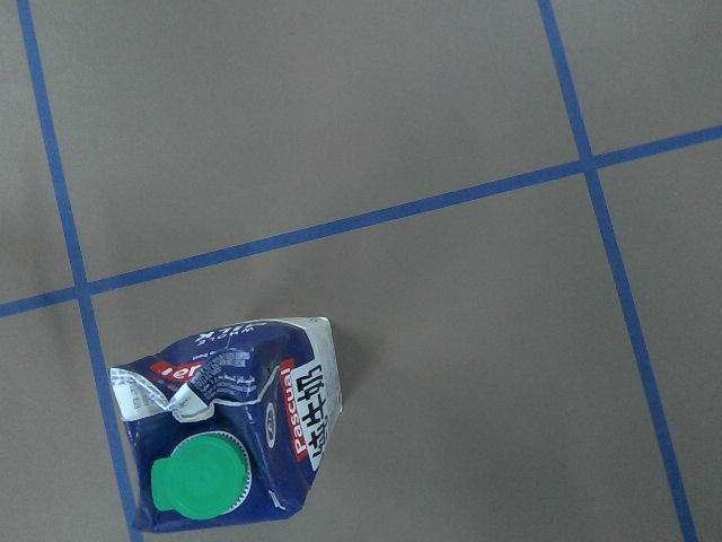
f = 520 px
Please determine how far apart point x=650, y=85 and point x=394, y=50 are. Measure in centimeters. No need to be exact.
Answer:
That's roughly 20 centimeters.
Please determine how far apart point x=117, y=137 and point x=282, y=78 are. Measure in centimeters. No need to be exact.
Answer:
That's roughly 14 centimeters.
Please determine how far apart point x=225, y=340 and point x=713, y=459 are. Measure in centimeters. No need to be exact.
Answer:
That's roughly 37 centimeters.
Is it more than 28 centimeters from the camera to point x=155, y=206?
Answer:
yes
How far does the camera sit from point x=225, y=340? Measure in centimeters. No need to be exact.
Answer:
Depth: 25 centimeters.
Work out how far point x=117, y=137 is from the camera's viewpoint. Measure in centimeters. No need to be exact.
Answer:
The depth is 41 centimeters.
